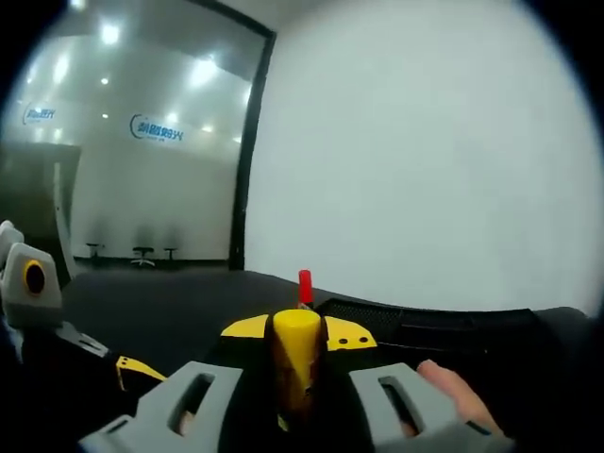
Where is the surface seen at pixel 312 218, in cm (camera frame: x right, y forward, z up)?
(3.8, 61.6, 2.3)

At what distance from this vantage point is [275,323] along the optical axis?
0.309ft

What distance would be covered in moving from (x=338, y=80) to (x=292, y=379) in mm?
802

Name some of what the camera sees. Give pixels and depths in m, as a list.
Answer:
- red pen (305,284): 0.155 m
- upright yellow glue stick (297,363): 0.081 m

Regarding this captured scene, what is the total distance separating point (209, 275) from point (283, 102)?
30.12 inches

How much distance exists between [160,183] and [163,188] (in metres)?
0.02

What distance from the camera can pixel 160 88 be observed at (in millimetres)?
521

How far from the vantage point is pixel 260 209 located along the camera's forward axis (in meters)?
0.79

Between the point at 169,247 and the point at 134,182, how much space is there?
28.3cm

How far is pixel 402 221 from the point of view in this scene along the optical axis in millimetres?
441

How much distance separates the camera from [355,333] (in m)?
0.08

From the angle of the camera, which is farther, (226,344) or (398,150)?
(398,150)

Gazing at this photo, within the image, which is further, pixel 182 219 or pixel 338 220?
pixel 182 219

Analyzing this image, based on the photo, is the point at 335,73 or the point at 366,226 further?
the point at 335,73

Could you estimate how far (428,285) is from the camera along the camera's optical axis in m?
0.38

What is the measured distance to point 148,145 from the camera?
0.54 m

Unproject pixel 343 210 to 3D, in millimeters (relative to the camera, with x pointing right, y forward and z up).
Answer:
(121, 547, 42)

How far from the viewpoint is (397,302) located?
424 mm
